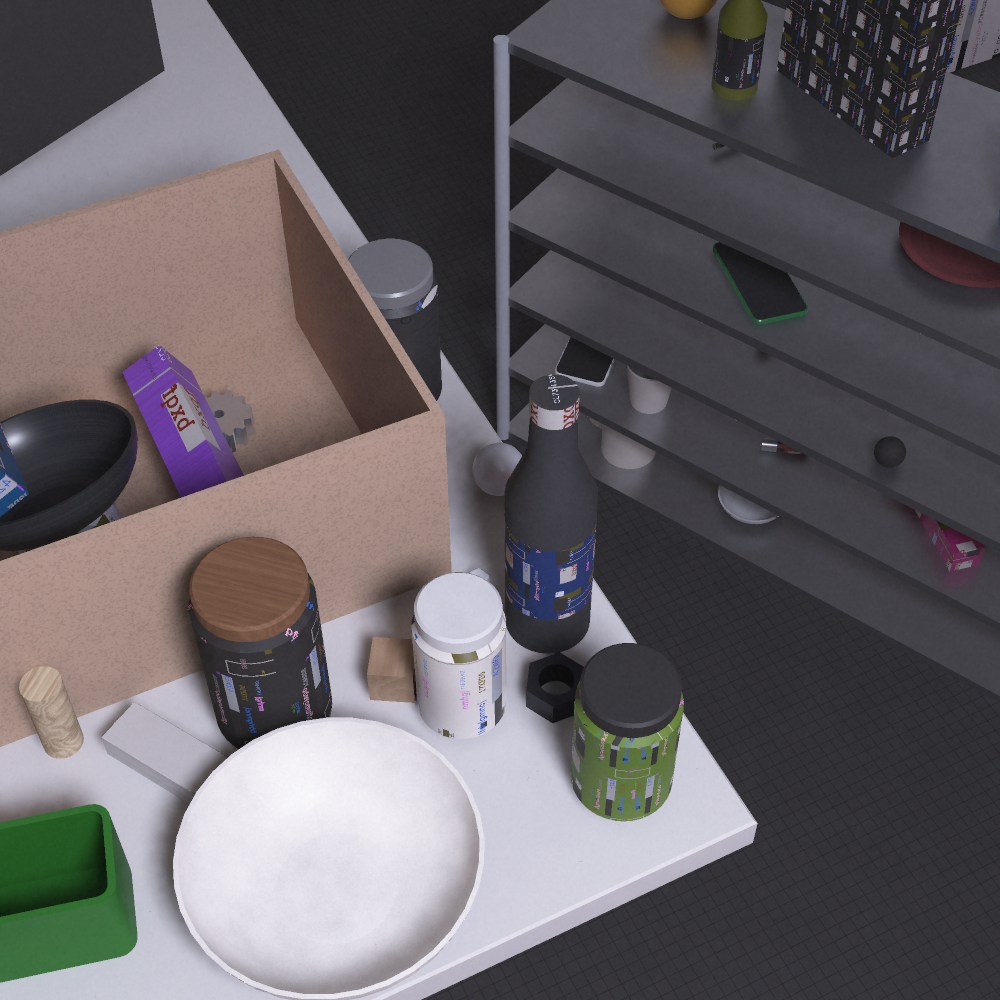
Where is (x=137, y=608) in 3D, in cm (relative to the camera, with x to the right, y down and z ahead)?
(-23.3, 7.0, 104.4)

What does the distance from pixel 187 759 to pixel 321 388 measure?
0.355 metres

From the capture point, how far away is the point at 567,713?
109.1 centimetres

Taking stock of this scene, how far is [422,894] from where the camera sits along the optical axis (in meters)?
1.005

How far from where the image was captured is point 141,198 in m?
1.184

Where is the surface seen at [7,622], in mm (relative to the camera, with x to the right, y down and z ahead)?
(-303, 75, 999)

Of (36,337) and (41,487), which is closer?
(41,487)

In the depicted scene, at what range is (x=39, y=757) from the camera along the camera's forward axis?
1.077 m

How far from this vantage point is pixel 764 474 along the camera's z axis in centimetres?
224.5

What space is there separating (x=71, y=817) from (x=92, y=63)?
680mm

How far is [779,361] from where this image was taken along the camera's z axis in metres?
2.191

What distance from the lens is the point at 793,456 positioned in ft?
7.435

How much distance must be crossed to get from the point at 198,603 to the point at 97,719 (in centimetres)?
17.2

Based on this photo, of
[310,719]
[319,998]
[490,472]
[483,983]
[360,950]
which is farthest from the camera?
[483,983]

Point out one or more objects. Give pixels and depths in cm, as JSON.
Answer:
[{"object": "block", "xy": [161, 751], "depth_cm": 105.5}, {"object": "bowl", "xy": [65, 467], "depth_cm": 113.1}]

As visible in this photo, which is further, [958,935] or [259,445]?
[958,935]

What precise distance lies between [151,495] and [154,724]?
0.216m

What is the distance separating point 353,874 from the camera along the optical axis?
3.339 ft
